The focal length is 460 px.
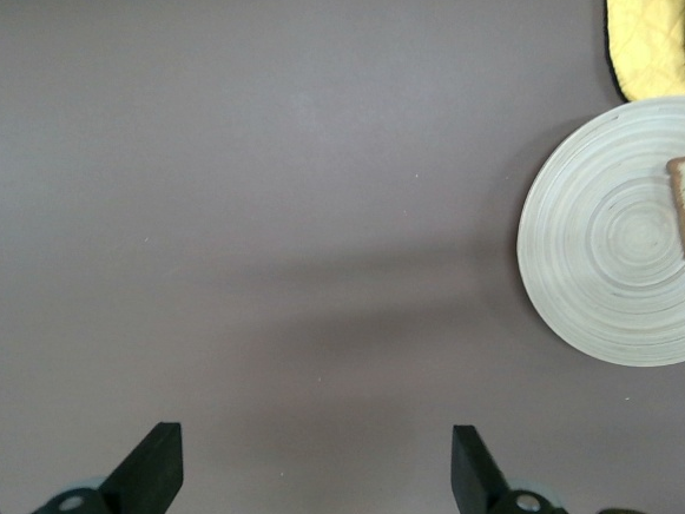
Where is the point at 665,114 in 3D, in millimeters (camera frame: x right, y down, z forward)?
(348, -153, 485)

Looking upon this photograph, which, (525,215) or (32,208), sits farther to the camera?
(32,208)

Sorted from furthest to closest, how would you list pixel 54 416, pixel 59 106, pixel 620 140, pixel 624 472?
pixel 54 416, pixel 624 472, pixel 59 106, pixel 620 140

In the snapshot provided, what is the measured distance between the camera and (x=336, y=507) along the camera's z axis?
61.5 centimetres

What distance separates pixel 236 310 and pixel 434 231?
26.3 centimetres

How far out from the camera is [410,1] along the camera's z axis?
494mm

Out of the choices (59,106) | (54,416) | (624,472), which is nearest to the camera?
(59,106)

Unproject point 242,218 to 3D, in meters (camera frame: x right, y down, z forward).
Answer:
(-0.121, -0.046, 0.553)

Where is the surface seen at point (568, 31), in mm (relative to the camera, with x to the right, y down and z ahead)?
(245, -245, 490)

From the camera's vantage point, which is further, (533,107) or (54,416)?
(54,416)

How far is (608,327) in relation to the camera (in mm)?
534

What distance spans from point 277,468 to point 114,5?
599 millimetres

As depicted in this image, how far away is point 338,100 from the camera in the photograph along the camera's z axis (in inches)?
20.44

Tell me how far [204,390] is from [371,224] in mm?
308

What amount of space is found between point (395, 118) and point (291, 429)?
1.353ft

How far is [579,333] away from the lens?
1.751 ft

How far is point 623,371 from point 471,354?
19.1 centimetres

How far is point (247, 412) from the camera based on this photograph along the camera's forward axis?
59.8cm

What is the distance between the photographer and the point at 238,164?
54.1 cm

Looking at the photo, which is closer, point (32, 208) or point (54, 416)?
point (32, 208)

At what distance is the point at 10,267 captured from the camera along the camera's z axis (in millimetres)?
585

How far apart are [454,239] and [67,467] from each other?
0.614m

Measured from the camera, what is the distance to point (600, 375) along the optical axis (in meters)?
0.562
